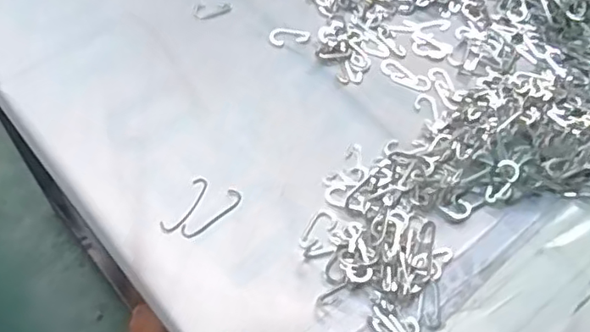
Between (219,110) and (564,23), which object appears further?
(564,23)

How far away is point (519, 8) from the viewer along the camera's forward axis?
1.936 ft

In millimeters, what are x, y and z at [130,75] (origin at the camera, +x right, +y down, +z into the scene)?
(-147, -80, 532)

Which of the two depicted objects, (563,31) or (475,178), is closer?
(475,178)

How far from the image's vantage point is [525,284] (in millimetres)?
448

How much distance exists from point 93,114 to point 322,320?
25.9cm

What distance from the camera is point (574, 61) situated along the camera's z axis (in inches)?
22.07

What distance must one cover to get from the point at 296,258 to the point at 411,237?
3.53 inches

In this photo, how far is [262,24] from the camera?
0.572m

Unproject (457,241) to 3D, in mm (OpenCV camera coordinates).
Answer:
(125, 59, 460)

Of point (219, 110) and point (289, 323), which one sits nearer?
point (289, 323)

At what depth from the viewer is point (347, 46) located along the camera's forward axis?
55.8 cm

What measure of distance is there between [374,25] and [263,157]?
0.188 meters

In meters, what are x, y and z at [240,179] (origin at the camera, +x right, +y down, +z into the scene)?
(-0.044, 0.011, 0.476)

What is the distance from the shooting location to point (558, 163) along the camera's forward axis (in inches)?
18.95

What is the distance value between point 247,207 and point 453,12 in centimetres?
29.8

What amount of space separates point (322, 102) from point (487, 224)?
0.563 feet

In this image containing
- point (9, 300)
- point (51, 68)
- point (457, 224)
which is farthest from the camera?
point (9, 300)

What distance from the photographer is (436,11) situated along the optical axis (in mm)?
595

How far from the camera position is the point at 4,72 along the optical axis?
524 mm

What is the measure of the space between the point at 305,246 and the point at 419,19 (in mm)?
271

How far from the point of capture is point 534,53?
0.571m

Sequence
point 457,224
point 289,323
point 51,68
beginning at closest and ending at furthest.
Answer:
1. point 289,323
2. point 457,224
3. point 51,68
